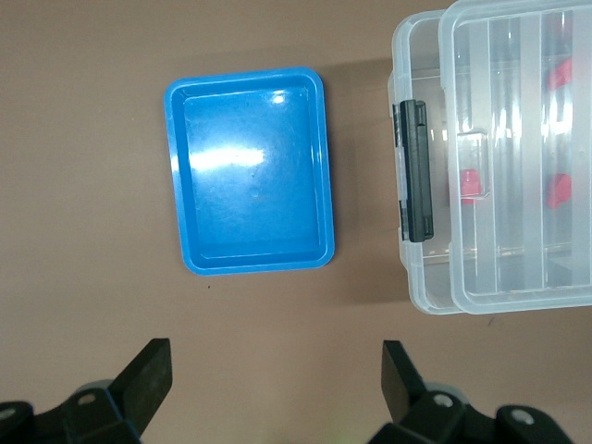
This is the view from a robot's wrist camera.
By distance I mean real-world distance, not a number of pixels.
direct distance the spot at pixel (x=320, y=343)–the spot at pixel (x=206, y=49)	56 centimetres
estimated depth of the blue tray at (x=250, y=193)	63 centimetres
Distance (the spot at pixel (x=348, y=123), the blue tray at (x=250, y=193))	21 centimetres
